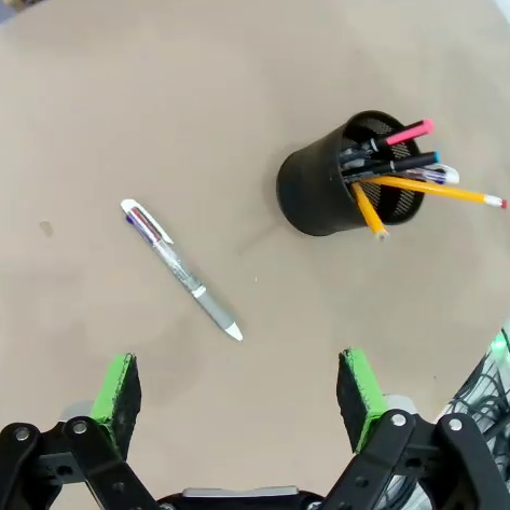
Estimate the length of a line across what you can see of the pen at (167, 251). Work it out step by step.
True span ≈ 14.0 cm
Edge pixels: (124, 200), (242, 338)
Apparent span = √((242 - 124)² + (338 - 200)²) = 182 px
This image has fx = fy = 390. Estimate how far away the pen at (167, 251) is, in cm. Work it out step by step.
Depth = focal length × true span / apparent span = 390 × 14.0 / 182 = 30.0 cm
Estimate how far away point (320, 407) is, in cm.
33.4
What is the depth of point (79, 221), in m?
0.277
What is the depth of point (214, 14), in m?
0.311
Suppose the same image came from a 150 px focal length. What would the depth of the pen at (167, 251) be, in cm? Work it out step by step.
Depth = focal length × true span / apparent span = 150 × 14.0 / 182 = 11.5 cm
